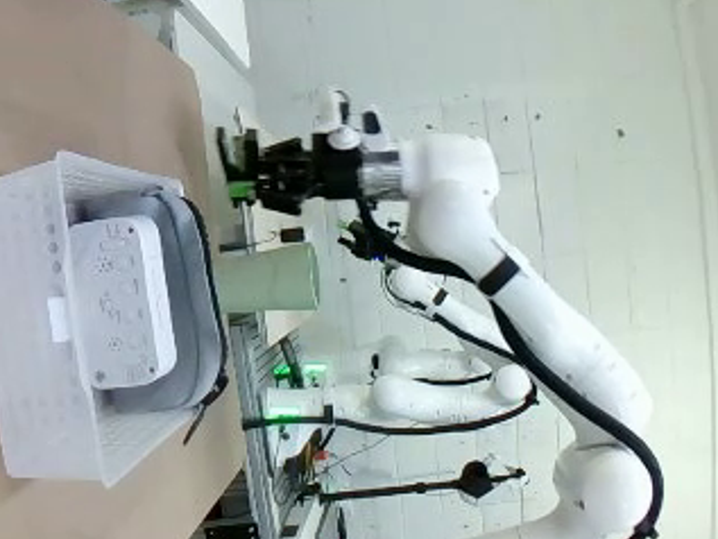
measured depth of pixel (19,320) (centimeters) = 49
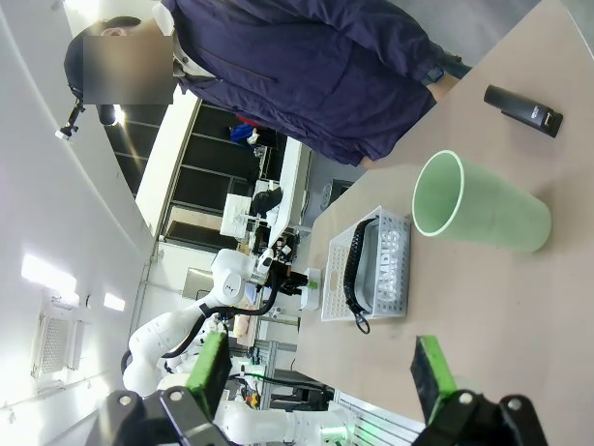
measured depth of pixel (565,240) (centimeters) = 32
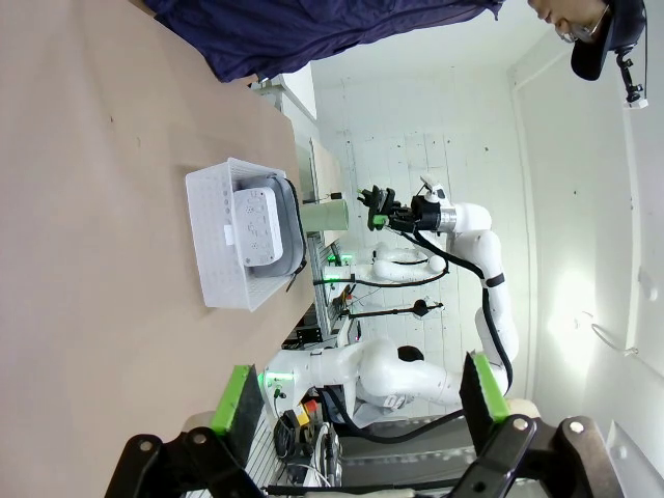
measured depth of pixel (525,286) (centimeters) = 379
